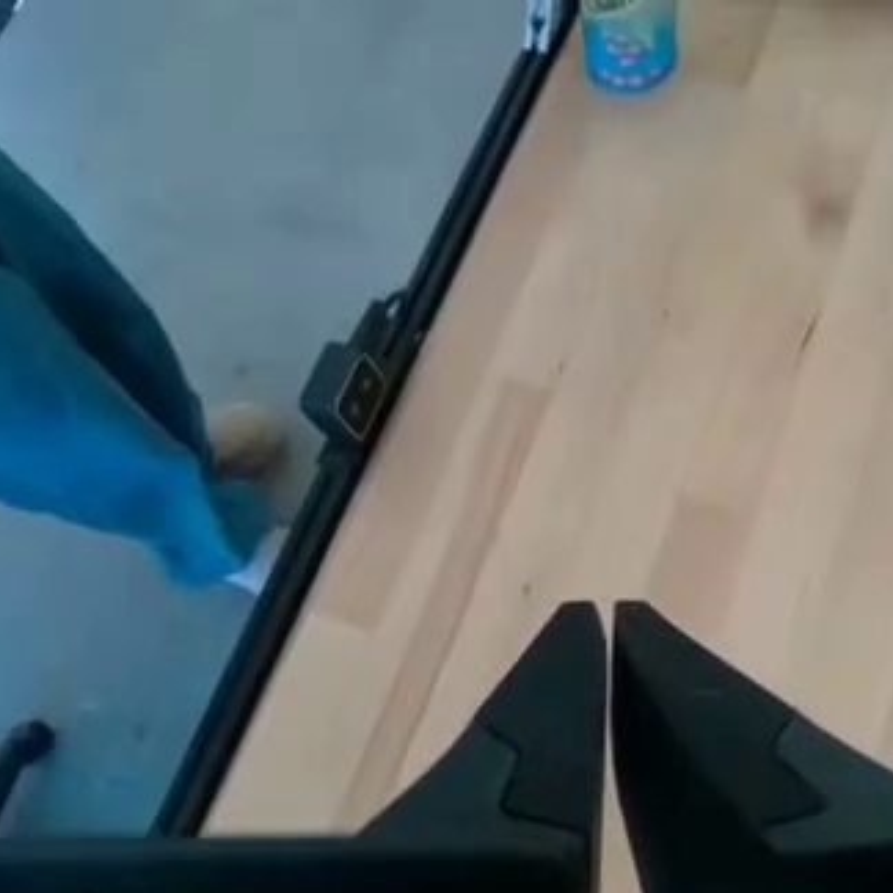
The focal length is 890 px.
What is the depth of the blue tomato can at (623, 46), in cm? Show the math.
Actual span ≈ 6.3 cm
Opposite edges: (585, 46), (676, 46)
Span in pixels = 676 - 585 = 91 px
Distance = focal length * actual span / span in pixels = 890 * 6.3 / 91 = 61.6 cm
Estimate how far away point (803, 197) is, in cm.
58.7
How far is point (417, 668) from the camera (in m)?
0.517
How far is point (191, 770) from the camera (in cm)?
51.6
